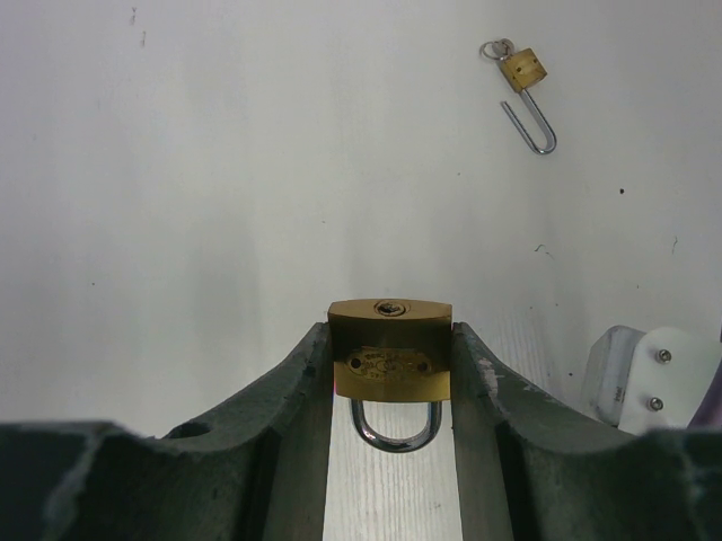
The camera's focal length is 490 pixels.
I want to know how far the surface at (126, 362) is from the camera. 27.1 cm
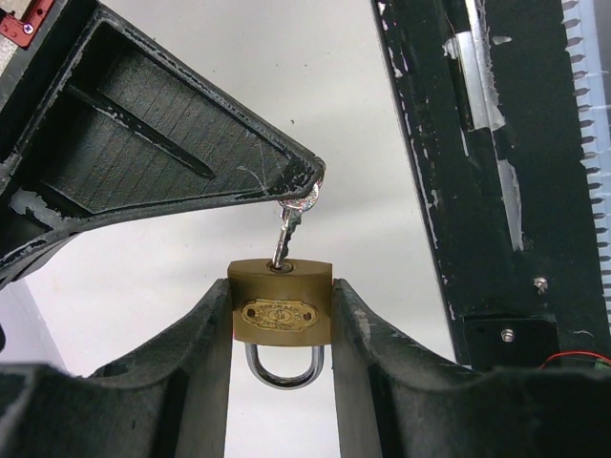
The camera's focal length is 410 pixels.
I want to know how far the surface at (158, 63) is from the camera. 12.0 cm
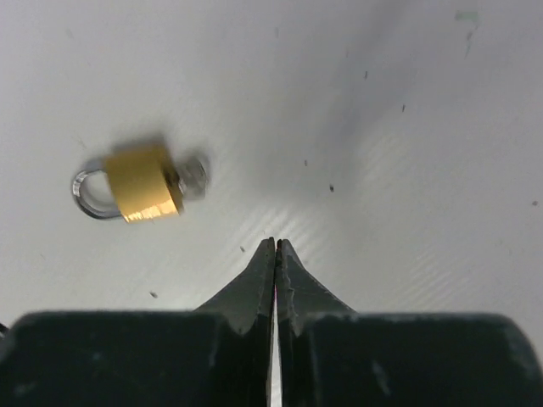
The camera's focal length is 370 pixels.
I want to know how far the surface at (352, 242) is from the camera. 19.3 cm
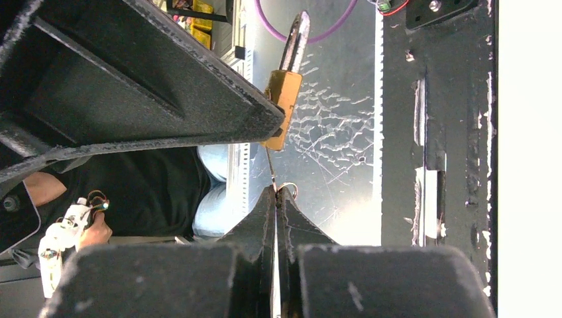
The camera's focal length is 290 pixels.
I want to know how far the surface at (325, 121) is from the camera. 43.6 cm
